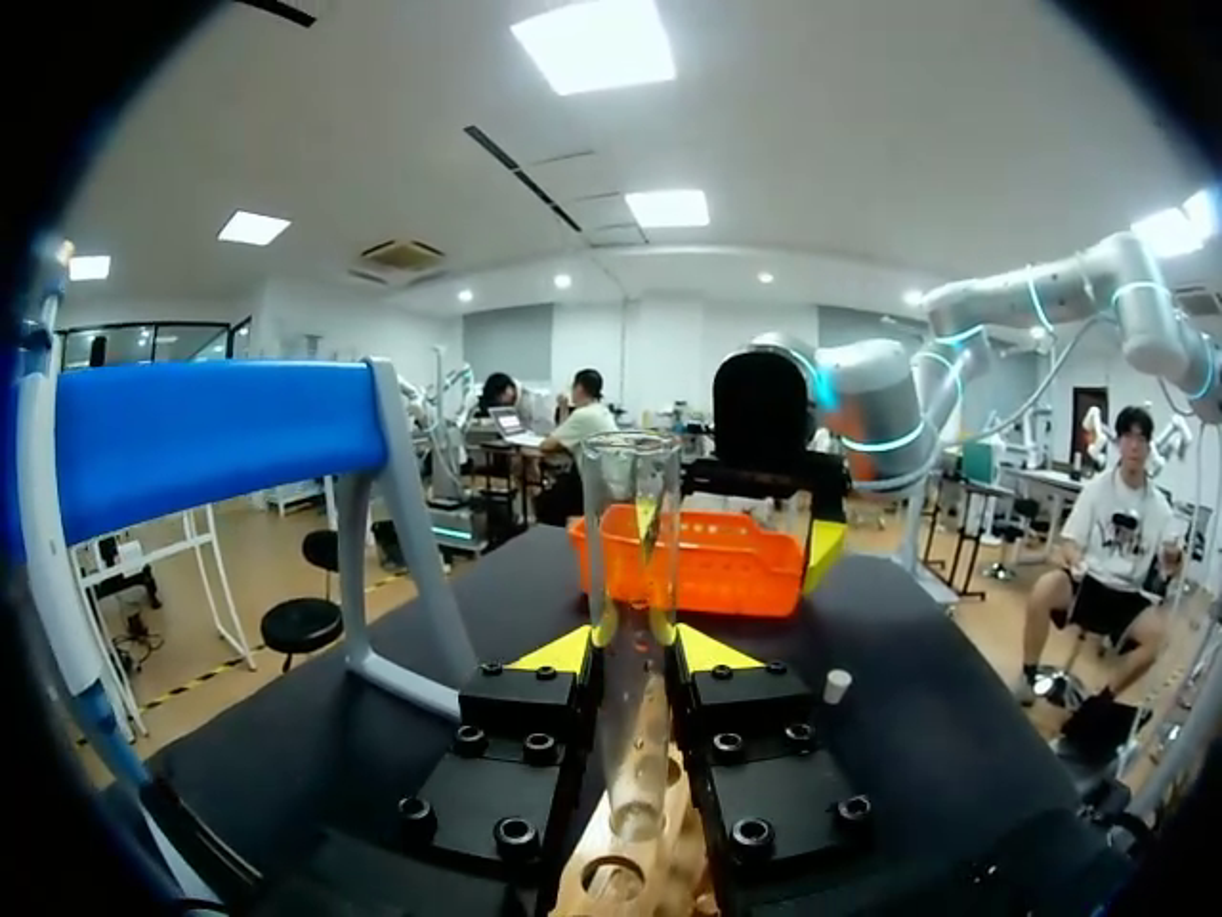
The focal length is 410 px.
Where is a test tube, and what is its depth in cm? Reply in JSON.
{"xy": [631, 469], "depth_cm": 8.3}
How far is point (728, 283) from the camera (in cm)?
431.9
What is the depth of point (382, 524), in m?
2.236
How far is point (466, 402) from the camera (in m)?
3.036
